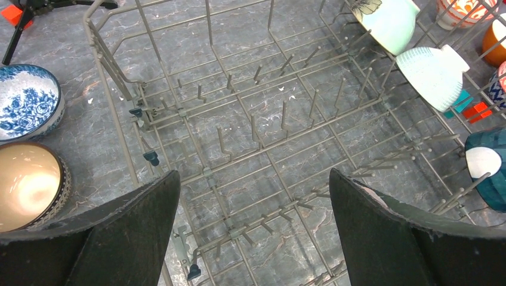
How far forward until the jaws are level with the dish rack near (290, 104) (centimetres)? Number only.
25.4
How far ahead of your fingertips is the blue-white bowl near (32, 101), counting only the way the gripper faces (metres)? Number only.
0.218
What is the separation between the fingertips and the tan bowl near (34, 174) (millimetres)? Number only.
361
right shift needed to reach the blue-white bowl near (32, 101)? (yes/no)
no
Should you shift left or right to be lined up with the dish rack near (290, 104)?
right
